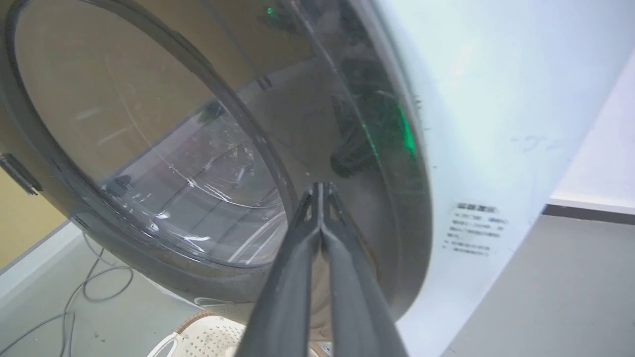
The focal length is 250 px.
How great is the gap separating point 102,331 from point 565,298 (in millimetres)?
1133

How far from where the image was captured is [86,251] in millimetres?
823

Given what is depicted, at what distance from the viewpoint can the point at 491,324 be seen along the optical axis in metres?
0.509

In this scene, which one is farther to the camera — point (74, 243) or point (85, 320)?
point (74, 243)

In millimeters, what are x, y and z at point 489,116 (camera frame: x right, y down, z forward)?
(83, -29, 113)

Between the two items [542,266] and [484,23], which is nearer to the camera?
[484,23]

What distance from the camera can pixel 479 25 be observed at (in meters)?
0.096

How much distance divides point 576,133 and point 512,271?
663 mm

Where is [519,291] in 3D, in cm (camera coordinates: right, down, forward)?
(47.9, 27.0, 55.0)

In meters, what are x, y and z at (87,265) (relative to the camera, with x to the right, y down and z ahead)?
(-0.757, 0.292, 0.771)

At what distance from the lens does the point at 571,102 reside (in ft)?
0.324

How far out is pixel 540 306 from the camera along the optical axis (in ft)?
1.702

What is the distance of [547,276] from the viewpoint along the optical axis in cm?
56.6

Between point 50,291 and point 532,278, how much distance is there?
4.491 feet

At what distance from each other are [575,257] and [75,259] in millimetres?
1520

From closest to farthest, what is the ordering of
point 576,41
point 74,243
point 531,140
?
1. point 576,41
2. point 531,140
3. point 74,243

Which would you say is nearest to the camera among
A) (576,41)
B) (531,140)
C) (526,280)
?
(576,41)

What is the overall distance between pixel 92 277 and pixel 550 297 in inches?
49.72

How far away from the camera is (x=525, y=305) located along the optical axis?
0.525m

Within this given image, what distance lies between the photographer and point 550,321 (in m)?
0.493

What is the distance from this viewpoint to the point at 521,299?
0.536 meters

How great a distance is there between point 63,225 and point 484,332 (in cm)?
132.3

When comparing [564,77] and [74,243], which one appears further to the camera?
[74,243]
